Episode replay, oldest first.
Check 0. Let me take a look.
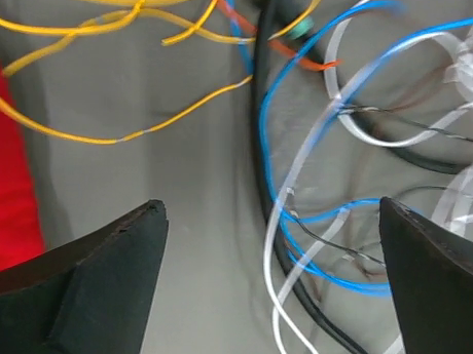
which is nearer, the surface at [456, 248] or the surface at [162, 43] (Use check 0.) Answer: The surface at [456, 248] is nearer the lens.
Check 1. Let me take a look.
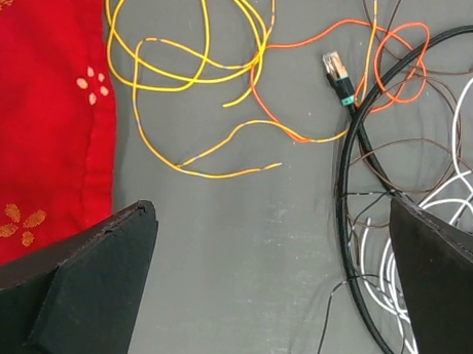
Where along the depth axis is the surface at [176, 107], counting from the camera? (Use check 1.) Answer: About 29.0 cm.
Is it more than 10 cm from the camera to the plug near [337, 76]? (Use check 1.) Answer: yes
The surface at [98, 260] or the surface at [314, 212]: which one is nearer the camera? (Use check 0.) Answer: That would be the surface at [98, 260].
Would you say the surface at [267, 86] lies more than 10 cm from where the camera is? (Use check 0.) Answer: yes
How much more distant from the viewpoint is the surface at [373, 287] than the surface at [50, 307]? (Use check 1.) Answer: 23.6 cm, approximately.
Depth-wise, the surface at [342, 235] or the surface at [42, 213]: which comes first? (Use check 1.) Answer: The surface at [42, 213] is nearer the lens.
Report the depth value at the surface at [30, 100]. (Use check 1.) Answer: About 21.5 cm from the camera.
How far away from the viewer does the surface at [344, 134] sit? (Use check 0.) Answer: Depth: 20.3 cm.
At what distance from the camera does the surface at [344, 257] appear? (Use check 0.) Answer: 22.3 cm.
